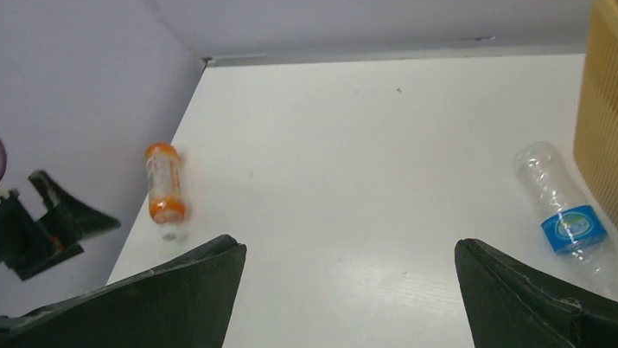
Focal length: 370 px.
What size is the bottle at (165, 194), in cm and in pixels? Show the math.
Real size ≈ 20.7 cm
Endpoints: (162, 142), (169, 239)
Size in the image = √((169 − 162)² + (239 − 142)²) = 97 px
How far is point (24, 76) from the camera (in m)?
0.626
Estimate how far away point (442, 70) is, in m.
0.665
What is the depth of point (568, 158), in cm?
52.8
